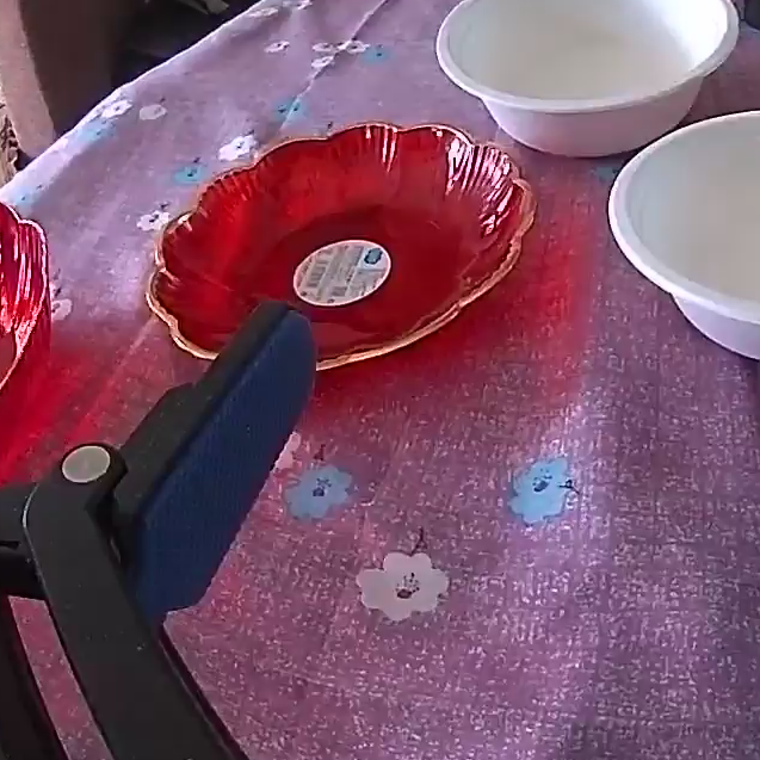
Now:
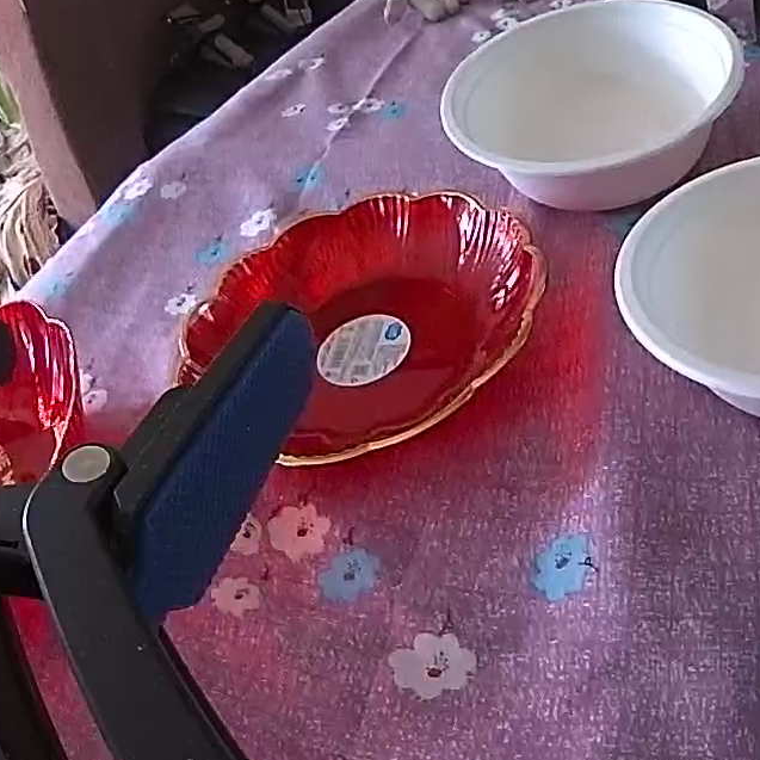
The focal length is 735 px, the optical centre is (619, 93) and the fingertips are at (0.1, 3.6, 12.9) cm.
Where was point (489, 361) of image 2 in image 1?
[475, 284]
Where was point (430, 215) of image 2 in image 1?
[417, 146]
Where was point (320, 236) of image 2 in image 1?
[303, 161]
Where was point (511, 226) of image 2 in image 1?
[501, 158]
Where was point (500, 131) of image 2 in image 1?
[494, 70]
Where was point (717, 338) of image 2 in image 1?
[702, 276]
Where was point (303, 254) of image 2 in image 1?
[285, 177]
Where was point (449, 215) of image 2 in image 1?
[437, 146]
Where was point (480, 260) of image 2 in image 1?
[468, 188]
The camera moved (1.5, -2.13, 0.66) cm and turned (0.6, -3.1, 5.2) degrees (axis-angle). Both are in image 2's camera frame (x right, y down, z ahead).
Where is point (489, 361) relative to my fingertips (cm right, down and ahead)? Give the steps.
Same point in image 1: (475, 284)
Lens distortion: too large to triangulate
Estimated depth ~ 24.5 cm
Right of the camera ~ -4.6 cm
Down from the camera ~ 9.5 cm
Offset = (right, down, depth) - fingertips = (-4.6, 9.5, 24.5) - (0.1, 3.6, 12.9) = (-4.7, 5.9, 11.6) cm
Would closing now pinch that exact spot? no
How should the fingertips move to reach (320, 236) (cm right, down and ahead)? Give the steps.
Same point in image 1: (303, 161)
Lens distortion: too large to triangulate
Estimated depth ~ 33.4 cm
Right of the camera ~ -14.6 cm
Down from the camera ~ 7.0 cm
Offset = (right, down, depth) - fingertips = (-14.6, 7.0, 33.4) - (0.1, 3.6, 12.9) = (-14.7, 3.4, 20.5) cm
Would closing now pinch that exact spot? no
